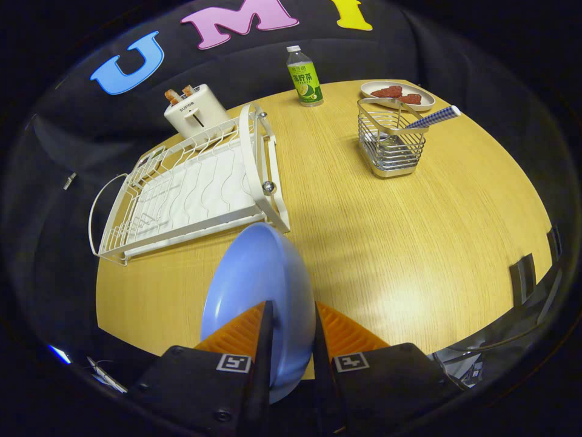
| the dish rack seen at x=191, y=189 depth (from camera) (m) | 0.364 |
| additional distance the point at x=384, y=192 beyond the table seen at x=414, y=242 (m) | 0.049 |
| range to the spoon seen at x=433, y=117 (m) | 0.150 |
